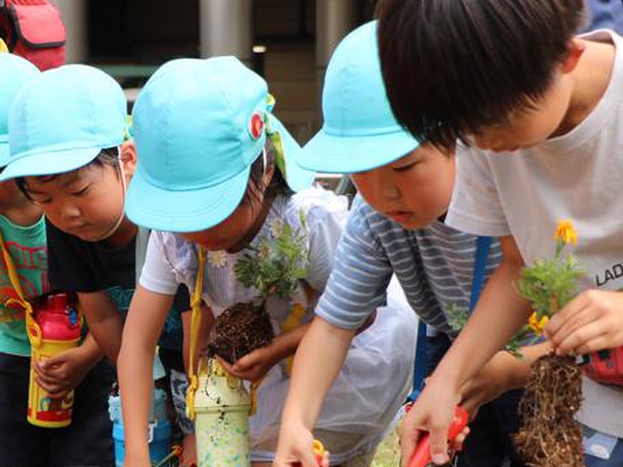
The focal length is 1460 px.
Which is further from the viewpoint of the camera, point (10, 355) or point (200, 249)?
point (10, 355)

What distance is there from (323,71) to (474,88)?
10.4 meters

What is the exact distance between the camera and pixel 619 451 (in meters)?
2.43

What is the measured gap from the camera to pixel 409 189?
271cm

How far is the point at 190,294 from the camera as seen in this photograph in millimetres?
3467

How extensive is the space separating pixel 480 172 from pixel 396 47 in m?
0.48

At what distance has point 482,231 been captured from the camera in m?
2.41

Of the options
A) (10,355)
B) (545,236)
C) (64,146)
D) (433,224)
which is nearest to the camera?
(545,236)

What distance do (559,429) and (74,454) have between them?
219 cm

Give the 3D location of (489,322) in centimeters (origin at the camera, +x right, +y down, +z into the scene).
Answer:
(29, 15, 240)

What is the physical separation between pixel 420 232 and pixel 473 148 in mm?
566

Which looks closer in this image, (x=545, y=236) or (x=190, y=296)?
(x=545, y=236)

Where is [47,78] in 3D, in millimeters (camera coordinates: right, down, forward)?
(-639, -375, 3532)

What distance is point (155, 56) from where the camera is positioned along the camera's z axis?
16940 mm

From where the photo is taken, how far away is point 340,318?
281 cm

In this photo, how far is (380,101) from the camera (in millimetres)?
2779

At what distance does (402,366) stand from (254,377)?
1.83 ft

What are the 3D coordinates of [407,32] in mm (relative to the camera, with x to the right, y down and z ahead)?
(128, -268, 1960)

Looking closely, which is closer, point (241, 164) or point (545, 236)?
point (545, 236)

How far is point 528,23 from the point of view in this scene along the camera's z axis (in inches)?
76.7

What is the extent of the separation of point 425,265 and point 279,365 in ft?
2.20

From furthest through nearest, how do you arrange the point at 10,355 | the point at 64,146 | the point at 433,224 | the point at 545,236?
1. the point at 10,355
2. the point at 64,146
3. the point at 433,224
4. the point at 545,236

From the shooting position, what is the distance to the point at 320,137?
287 cm
